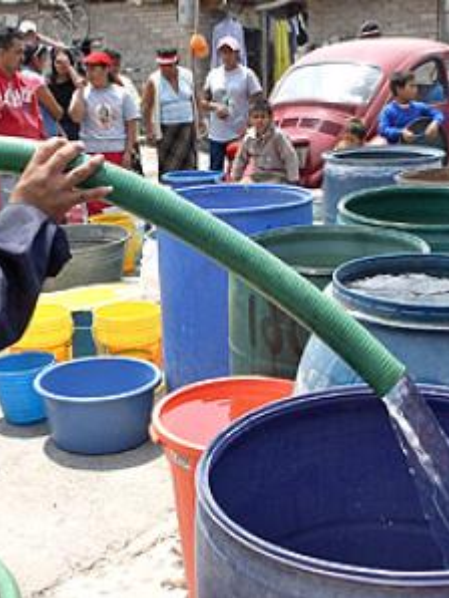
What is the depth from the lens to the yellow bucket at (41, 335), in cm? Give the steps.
Edge pixels: (10, 349), (72, 349)
Physical span across the line of sight: about 30.3 cm
Span in the image = 72 - 10 = 62 px
Focal length: about 910 px
Distance = focal length * physical span / span in the image = 910 * 30.3 / 62 = 444.7 cm
